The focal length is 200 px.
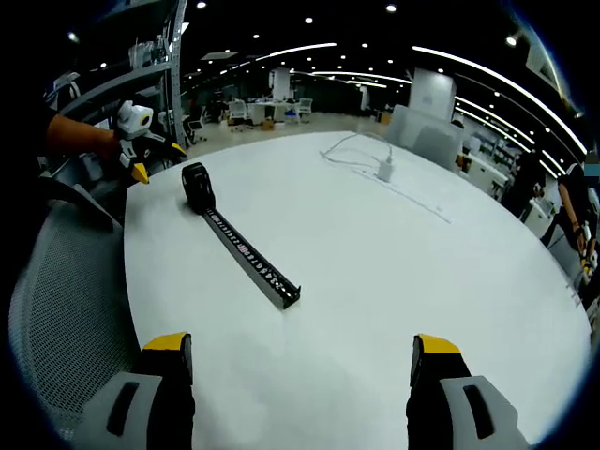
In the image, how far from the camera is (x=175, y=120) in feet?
2.780

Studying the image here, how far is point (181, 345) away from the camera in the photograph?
8.7cm

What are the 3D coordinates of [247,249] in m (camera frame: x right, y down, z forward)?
(-0.073, 0.016, 0.251)

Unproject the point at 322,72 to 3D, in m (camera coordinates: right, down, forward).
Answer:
(0.582, -4.921, 4.373)

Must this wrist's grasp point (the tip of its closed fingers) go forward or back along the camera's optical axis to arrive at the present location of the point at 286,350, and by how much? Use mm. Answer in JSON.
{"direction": "forward", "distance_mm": 41}

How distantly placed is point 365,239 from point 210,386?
27.0 centimetres

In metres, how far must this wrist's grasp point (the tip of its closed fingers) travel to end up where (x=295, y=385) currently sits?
0.072

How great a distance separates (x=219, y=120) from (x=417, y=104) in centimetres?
474.1

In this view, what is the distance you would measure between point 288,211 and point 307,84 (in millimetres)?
6062

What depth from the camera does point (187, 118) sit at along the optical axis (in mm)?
3391

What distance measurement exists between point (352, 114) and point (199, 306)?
6162 millimetres

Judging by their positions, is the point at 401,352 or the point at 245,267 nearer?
the point at 401,352

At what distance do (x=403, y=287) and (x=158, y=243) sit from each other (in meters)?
0.365

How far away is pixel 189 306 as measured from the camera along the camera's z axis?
0.626ft

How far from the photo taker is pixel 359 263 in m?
0.250

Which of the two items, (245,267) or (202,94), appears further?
(202,94)

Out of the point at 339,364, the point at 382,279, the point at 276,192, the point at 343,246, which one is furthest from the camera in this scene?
the point at 276,192

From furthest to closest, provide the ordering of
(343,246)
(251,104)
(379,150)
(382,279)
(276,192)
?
(251,104) > (379,150) > (276,192) > (343,246) > (382,279)

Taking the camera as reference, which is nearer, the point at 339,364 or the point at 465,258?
the point at 339,364

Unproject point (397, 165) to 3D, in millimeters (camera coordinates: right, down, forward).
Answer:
(293, -224, 536)

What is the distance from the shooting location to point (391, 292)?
216mm

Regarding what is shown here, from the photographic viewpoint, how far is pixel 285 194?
36.6 centimetres

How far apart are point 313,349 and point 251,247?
149 mm

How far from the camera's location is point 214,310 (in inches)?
7.52

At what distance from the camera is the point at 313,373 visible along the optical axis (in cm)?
15.0

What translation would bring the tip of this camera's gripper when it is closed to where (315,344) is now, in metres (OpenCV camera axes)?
(0.008, 0.042, 0.047)

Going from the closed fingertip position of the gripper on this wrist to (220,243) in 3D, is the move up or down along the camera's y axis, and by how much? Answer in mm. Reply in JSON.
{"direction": "up", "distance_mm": 54}
